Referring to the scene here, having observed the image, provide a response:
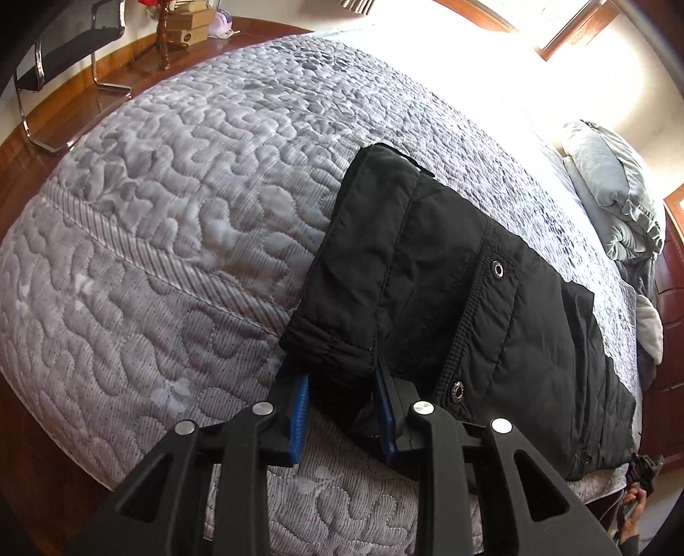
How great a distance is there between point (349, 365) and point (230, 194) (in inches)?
4.92

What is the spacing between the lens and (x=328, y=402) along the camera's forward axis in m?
0.123

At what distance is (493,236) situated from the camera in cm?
15.1

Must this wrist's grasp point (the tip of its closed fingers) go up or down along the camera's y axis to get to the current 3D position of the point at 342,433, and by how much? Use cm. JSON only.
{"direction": "down", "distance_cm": 4.2}

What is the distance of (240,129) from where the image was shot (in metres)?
0.171

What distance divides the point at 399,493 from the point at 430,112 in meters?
0.490

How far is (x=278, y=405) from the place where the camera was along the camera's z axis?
80 millimetres

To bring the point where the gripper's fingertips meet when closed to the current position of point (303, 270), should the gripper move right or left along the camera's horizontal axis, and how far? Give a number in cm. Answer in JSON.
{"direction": "left", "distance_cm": 2.2}

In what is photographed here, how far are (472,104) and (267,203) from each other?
0.816 m

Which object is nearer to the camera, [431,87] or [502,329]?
[502,329]

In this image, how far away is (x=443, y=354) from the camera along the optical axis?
0.404 ft

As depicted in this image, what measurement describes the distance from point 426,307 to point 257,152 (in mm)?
156

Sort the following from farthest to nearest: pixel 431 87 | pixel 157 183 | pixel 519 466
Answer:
pixel 431 87 → pixel 157 183 → pixel 519 466

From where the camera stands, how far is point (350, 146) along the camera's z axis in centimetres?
20.9

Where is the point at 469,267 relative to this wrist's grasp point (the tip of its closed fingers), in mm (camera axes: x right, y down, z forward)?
(73, -48, 6)

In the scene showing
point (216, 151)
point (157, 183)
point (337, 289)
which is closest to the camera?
point (337, 289)

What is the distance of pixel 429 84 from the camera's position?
480mm

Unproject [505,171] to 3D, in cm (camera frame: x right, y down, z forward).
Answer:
(31.1, -22.8, 39.3)

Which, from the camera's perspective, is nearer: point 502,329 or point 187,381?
point 187,381

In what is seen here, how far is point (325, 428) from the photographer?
0.125m

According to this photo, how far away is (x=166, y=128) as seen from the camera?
0.146 meters

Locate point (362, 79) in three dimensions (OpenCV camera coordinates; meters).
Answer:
(0.032, -0.336, 0.317)

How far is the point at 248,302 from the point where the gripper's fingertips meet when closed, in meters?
0.057

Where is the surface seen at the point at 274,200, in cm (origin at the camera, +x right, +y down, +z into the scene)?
(-4.3, -5.6, 15.5)

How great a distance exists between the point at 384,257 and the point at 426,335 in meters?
0.044

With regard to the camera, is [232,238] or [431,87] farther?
[431,87]

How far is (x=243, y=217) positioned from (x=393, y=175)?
9.0 cm
